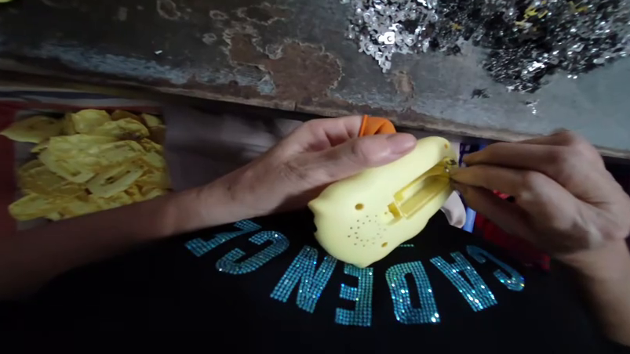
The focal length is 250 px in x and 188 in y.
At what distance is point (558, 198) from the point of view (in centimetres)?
10.3

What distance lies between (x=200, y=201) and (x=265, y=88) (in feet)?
0.415

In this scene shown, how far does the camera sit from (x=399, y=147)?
0.120 m

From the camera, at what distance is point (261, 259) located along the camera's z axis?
0.445 ft

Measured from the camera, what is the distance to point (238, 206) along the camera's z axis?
0.152m

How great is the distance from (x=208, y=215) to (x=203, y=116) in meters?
0.281

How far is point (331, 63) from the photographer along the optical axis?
20.7 centimetres

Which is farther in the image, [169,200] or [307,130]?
[169,200]

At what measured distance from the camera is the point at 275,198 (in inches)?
5.60

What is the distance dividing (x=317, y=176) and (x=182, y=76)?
169 mm

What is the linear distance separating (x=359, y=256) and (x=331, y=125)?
0.098 m

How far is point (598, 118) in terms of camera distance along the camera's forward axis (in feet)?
0.685

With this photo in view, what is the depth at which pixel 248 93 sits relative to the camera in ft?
0.695

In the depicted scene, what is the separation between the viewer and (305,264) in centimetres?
13.6

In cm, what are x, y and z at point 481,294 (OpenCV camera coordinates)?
(8.5, 8.0, 12.5)

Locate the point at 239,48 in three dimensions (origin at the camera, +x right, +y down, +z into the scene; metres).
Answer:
(-0.060, -0.138, 0.208)

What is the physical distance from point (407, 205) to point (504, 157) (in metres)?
0.069

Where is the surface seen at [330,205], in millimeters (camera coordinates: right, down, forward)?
(8, 18, 123)

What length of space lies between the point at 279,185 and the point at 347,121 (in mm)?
65
